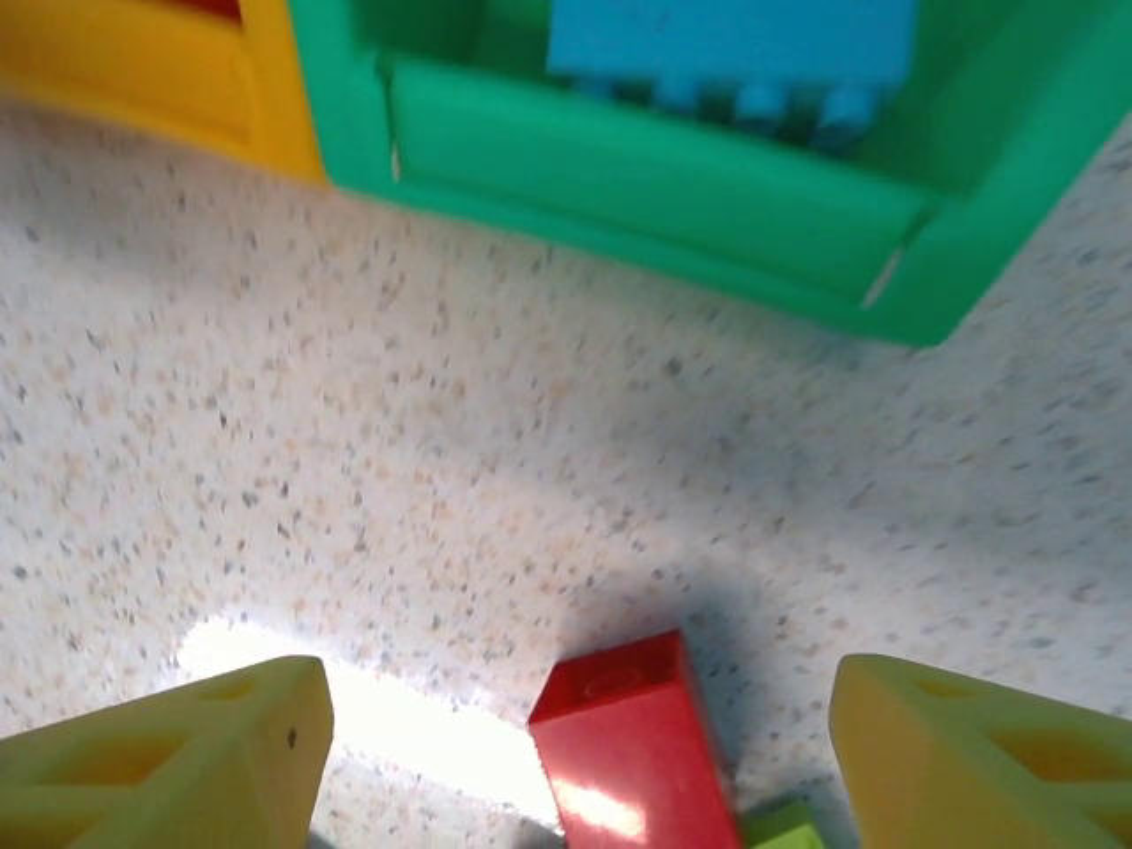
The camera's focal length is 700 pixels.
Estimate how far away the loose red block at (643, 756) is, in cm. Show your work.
True size: about 3.2 cm
Edges: (549, 783), (711, 737)
Size in the image = sqrt((711 - 549)^2 + (783 - 737)^2) = 168 px
Depth = focal length * true size / size in the image = 700 * 3.2 / 168 = 13.3 cm
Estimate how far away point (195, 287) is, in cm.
17.6
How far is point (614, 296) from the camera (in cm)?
16.0
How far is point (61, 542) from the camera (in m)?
0.18
